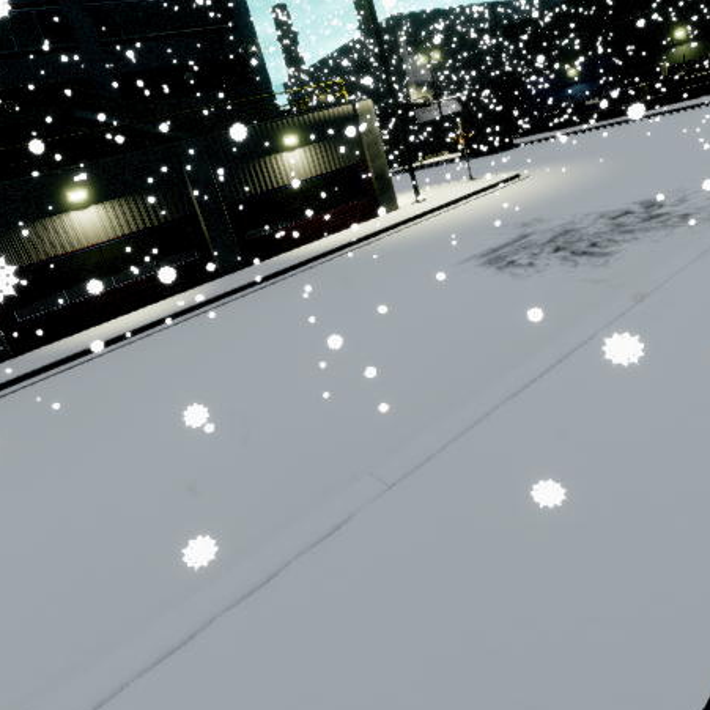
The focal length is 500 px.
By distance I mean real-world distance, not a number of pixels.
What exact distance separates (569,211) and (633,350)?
502 inches

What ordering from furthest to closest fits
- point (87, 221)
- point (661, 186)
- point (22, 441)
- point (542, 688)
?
point (87, 221) > point (661, 186) > point (22, 441) > point (542, 688)

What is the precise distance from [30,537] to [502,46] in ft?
224

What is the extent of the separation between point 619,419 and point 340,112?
761 inches

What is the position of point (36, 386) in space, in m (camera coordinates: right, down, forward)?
(-7.78, 0.71, 12.36)

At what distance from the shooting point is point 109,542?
5.59 meters

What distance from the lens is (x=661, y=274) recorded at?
23.7 ft

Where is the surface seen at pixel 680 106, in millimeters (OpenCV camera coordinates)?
(20347, -15621, 30219)

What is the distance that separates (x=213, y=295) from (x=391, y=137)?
3766cm

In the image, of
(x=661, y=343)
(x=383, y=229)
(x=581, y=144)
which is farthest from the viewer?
(x=581, y=144)

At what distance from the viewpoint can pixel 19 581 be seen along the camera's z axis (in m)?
5.40

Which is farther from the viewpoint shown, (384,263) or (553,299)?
(384,263)

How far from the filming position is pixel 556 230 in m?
12.2

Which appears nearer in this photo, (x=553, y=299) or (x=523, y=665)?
(x=523, y=665)

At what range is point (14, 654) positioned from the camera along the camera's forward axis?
4492 millimetres

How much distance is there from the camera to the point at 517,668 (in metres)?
2.97

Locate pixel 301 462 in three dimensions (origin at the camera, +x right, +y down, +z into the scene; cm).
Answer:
(-62, 119, 595)

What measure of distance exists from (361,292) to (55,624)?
8.78 m

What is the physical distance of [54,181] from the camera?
1516 cm

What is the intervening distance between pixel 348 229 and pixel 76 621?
1794cm

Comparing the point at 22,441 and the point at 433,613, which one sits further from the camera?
the point at 22,441

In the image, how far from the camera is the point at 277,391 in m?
8.01

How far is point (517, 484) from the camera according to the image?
4.23 metres
